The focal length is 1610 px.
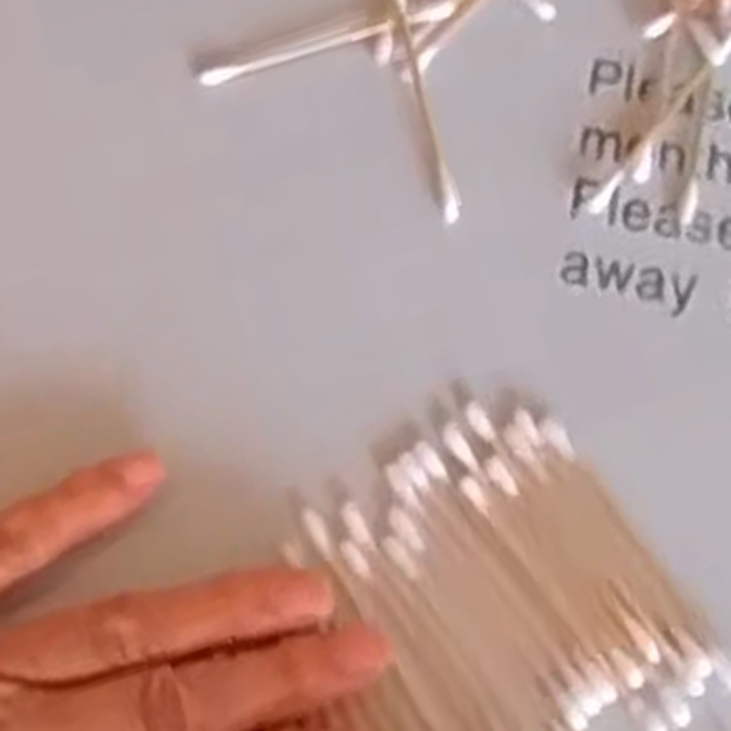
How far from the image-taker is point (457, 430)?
0.39 m

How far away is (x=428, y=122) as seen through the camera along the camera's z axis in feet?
1.39

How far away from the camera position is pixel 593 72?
1.409 ft

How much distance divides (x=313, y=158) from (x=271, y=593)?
0.12 m

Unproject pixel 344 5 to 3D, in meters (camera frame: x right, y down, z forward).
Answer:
(-0.006, -0.098, 0.434)

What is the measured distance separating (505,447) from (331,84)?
4.24 inches

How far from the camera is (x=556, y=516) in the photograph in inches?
15.33

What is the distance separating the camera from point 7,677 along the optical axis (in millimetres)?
346

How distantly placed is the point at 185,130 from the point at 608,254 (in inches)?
4.46

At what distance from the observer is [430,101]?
42.6 cm

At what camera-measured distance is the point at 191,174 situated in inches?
16.22

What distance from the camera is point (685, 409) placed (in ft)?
1.32

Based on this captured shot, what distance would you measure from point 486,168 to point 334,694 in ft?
0.46

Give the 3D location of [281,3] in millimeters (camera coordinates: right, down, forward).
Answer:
(-23, -99, 433)

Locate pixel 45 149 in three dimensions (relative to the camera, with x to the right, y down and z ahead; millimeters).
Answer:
(-83, -56, 413)

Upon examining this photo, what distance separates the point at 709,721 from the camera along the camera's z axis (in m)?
0.38
